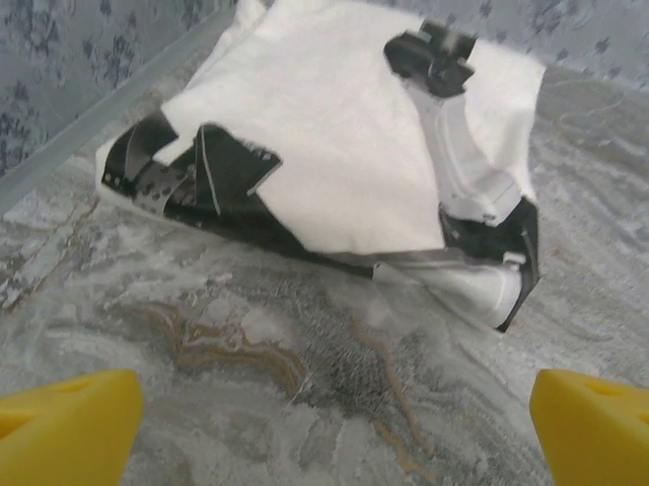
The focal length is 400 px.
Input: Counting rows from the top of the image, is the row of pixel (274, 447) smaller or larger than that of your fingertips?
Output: larger
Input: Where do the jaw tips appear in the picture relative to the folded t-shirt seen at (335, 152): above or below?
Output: below
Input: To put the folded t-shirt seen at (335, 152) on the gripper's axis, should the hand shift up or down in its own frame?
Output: up
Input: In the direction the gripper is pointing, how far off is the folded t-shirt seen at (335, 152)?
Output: ~12.2 cm
